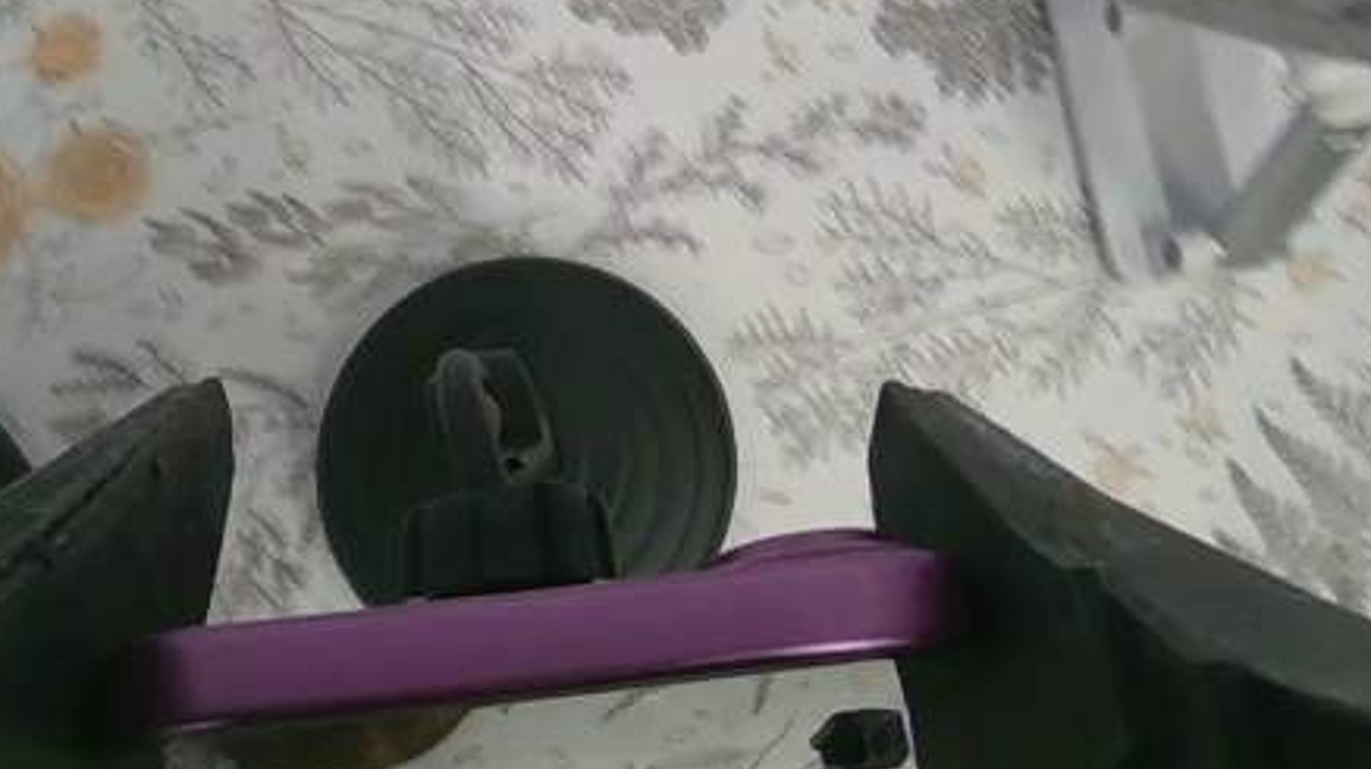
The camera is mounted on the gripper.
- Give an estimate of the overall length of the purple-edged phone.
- About 2.5 in.
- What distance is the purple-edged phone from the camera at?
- About 4.0 in.
